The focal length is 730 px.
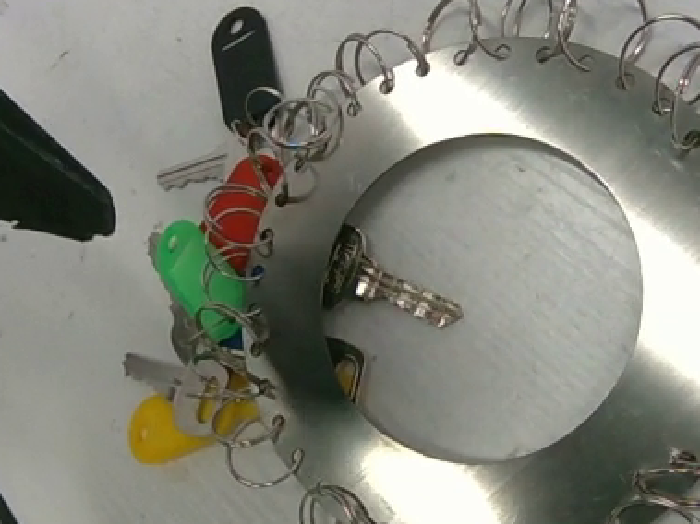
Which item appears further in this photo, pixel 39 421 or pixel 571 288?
pixel 39 421

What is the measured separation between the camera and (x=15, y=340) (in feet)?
0.93

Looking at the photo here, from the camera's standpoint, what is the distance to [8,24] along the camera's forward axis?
312mm

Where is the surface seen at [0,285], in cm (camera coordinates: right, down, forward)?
(-13.7, 0.9, 29.2)

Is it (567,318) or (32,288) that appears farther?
(32,288)

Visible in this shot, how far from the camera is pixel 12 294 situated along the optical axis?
11.32 inches

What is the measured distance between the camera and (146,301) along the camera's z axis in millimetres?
250

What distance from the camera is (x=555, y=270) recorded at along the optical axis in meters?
0.18

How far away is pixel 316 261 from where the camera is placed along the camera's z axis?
20.6 cm

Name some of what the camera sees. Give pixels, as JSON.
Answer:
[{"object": "flat silvery metal keyring", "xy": [689, 242]}]

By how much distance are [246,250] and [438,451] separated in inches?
3.13

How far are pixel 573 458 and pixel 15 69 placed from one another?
10.38 inches

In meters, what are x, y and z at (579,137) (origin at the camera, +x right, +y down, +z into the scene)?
(0.057, -0.031, 0.180)

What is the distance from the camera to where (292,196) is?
0.21m

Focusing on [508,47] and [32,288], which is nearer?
[508,47]

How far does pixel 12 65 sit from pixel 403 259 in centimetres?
20.1

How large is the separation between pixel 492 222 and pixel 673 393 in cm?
6.2

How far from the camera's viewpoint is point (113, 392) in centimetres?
25.2
